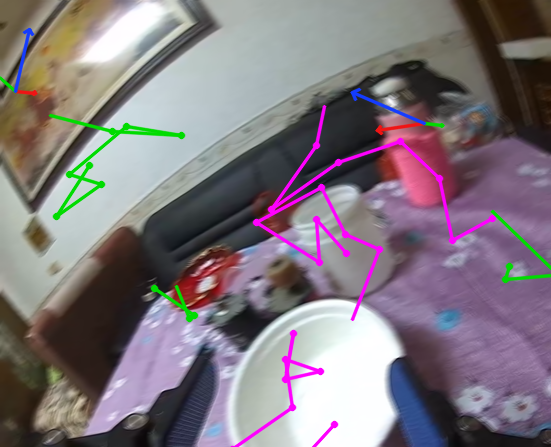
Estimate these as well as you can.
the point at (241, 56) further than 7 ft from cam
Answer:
No.
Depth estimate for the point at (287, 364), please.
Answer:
0.8 ft.
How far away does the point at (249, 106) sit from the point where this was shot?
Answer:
5.0 ft.
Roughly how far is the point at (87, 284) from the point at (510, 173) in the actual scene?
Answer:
5.5 ft.
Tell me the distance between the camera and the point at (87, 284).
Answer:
4.4 ft.
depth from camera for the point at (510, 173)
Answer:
1.1 ft.
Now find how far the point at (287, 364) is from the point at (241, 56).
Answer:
5.1 ft.
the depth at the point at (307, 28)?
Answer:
4.3 ft.
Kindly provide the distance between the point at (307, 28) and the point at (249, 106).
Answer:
1.7 ft.
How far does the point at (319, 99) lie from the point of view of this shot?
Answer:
4.7 ft.
